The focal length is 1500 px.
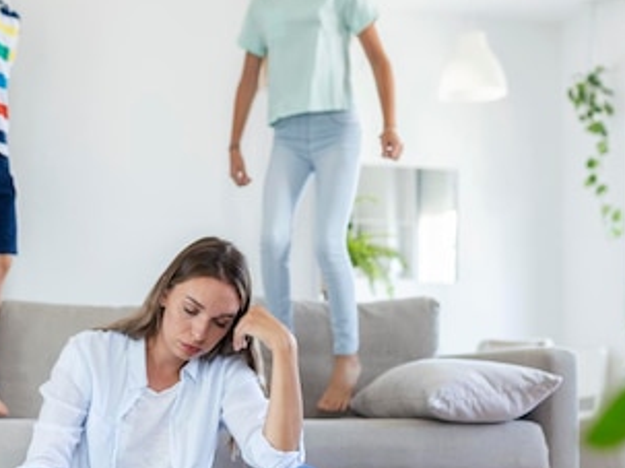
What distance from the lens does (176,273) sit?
2596mm

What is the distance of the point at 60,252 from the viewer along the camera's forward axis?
4.48 m

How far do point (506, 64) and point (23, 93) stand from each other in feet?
13.1

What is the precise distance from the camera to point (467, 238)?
25.6ft

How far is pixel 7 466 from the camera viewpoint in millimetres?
3230

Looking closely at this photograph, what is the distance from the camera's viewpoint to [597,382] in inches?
291

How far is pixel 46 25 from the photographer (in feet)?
14.9

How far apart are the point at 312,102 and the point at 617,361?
4.00 metres

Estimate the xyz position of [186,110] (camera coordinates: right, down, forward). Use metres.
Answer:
(-0.39, -0.38, 4.64)

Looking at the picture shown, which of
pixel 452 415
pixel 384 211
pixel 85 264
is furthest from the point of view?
pixel 384 211

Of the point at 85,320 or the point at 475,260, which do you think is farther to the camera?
the point at 475,260

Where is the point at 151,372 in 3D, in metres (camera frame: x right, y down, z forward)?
(-0.29, 0.25, 2.66)

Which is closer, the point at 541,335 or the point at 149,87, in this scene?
the point at 149,87

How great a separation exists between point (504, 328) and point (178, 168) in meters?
3.61

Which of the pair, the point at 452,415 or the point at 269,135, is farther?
the point at 269,135

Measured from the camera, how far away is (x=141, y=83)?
4.61 metres

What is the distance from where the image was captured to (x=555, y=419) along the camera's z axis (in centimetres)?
381

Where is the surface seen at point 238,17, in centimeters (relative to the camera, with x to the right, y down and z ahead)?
(-23, -68, 472)

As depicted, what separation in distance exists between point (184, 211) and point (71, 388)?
2.06m

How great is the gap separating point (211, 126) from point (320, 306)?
0.79 m

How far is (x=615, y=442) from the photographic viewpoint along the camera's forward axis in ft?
1.49

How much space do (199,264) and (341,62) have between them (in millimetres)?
1559

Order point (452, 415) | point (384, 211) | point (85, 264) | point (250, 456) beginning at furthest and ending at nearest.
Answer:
point (384, 211) → point (85, 264) → point (452, 415) → point (250, 456)
